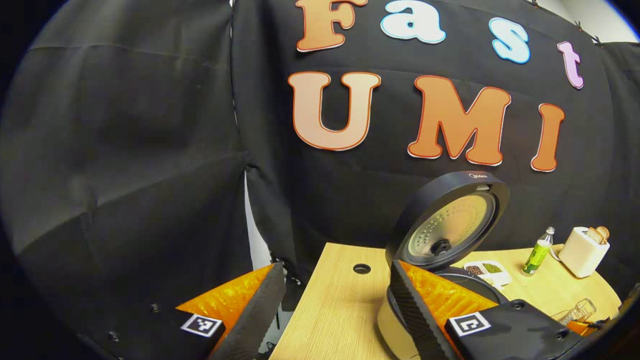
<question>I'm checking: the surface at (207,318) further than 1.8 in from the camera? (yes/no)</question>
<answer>Yes.</answer>
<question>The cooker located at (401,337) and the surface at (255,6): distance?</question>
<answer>52 in.</answer>
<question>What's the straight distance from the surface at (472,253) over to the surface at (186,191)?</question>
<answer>41 in.</answer>
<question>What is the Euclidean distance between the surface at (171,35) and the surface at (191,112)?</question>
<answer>12 in.</answer>
